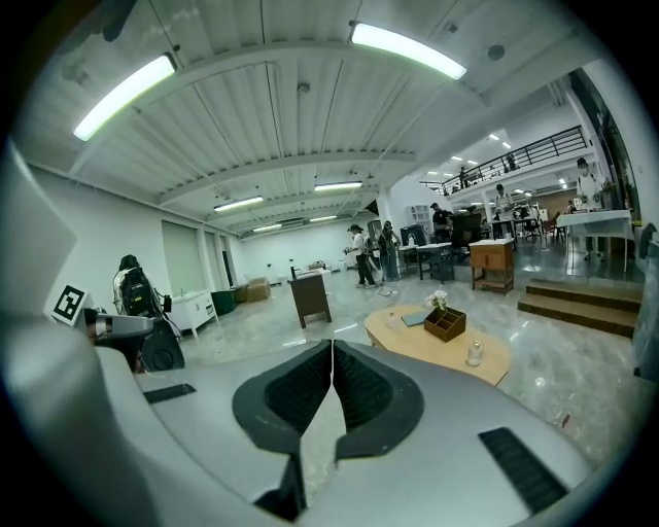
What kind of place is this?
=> It's a large, white-walled indoor workspace with a shiny floor and several people in the background.
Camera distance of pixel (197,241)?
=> 3.88 m.
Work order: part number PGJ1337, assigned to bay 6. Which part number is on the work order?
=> PGJ1337
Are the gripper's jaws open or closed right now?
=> Nearly closed, touching at the tips
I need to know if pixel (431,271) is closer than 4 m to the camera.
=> Yep.
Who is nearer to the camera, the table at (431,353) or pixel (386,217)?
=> The table at (431,353).
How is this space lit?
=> By bright ceiling strip lights
